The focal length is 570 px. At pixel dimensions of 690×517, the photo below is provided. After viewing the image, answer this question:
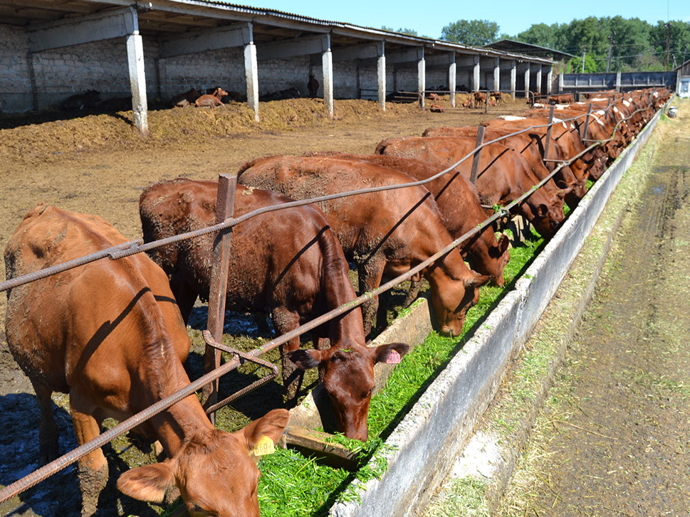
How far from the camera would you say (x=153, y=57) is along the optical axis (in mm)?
23023

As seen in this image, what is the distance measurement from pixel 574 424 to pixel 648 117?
95.6 ft

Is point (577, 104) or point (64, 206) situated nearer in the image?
point (64, 206)

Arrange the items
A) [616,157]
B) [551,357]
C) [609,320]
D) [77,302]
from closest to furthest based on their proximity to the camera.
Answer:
[77,302] < [551,357] < [609,320] < [616,157]

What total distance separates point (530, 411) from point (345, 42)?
88.8ft

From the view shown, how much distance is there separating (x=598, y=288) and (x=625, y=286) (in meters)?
0.38

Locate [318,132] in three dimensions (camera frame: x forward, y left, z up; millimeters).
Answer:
(20714, 950, 4567)

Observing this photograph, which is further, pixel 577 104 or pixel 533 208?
pixel 577 104

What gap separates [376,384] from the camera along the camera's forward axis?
4.55 metres

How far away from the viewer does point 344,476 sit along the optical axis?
136 inches

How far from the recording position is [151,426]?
3.10m

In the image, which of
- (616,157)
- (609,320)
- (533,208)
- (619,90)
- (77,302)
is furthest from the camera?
(619,90)

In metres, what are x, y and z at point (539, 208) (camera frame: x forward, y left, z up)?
(8.51, -2.92, 0.75)

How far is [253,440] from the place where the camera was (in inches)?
108

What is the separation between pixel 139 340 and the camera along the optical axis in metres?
3.23

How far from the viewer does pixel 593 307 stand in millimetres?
6882

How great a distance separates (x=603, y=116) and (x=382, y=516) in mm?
17207

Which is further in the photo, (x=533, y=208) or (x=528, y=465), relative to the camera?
(x=533, y=208)

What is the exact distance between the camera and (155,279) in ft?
12.8

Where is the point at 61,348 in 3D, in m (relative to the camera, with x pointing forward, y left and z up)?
(3.52, 1.73, -0.55)

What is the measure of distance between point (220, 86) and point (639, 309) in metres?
22.5

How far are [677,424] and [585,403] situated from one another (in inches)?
26.9

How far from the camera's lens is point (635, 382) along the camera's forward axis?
5094 millimetres
